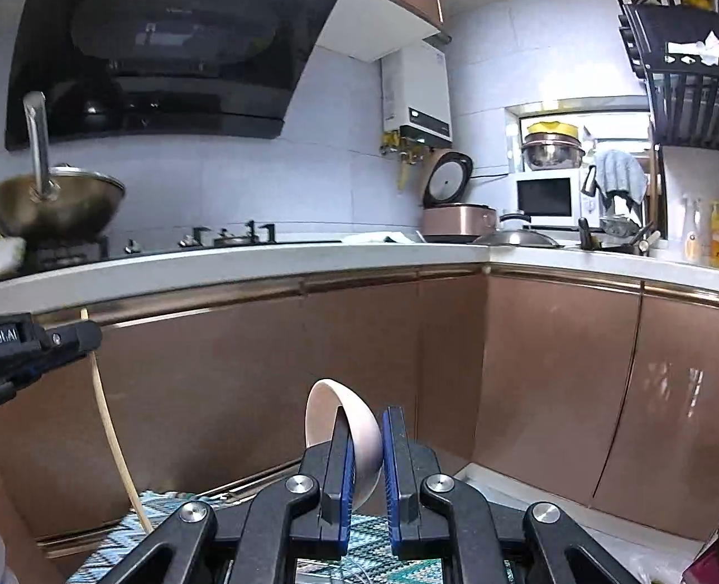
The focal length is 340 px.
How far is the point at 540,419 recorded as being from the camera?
83.5cm

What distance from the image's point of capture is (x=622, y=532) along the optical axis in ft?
1.854

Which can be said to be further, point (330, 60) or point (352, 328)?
point (330, 60)

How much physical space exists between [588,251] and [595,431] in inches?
18.70

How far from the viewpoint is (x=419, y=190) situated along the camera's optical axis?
153.9 cm

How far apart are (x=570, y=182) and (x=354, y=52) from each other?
1.035 m

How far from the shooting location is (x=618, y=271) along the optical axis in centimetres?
65.6

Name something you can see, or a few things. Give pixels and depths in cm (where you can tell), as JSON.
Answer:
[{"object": "wok", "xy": [57, 205]}, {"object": "microwave", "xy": [548, 197], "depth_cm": 124.1}, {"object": "pale pink bowl", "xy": [330, 412]}, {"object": "white counter", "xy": [260, 267], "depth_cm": 50.0}, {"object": "rice cooker", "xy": [459, 219], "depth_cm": 132.4}]

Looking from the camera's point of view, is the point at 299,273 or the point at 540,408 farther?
the point at 540,408

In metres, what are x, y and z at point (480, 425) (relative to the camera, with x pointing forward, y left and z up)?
(0.999, -0.389, -0.421)

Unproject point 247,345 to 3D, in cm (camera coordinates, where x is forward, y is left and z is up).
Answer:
(50.5, 17.2, -8.0)

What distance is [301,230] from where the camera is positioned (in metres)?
1.195

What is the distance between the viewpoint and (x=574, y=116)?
3.898ft

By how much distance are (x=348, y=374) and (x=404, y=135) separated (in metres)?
1.096

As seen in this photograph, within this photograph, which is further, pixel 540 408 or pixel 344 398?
pixel 540 408

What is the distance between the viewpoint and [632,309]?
63.4cm

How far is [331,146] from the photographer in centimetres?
124.7

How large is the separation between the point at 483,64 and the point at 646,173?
0.947 m
